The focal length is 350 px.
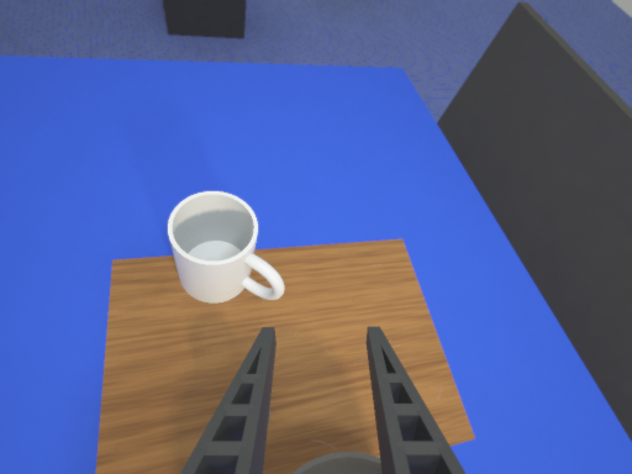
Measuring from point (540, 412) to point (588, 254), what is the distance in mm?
292

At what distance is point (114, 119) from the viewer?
1.281ft

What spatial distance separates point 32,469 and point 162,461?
81 millimetres

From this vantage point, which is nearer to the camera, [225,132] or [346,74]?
[225,132]

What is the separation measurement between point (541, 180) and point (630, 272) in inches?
6.98

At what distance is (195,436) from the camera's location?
25.9 cm

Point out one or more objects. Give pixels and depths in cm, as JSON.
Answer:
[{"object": "mug", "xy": [214, 240], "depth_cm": 33.7}]

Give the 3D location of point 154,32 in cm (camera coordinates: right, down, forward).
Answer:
(-79.0, -100.2, 169.5)

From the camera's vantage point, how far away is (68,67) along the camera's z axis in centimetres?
41.4

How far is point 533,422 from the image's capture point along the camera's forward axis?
0.326 metres

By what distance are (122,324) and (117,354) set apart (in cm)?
2.5

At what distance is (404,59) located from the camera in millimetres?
2106

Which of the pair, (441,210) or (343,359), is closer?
(343,359)

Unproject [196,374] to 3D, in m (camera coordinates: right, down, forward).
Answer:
(-0.096, 0.111, 0.280)

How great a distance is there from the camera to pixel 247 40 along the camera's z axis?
6.035 feet

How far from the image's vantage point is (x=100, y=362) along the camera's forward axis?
0.884 feet

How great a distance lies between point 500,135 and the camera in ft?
2.022

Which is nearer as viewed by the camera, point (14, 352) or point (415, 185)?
point (14, 352)
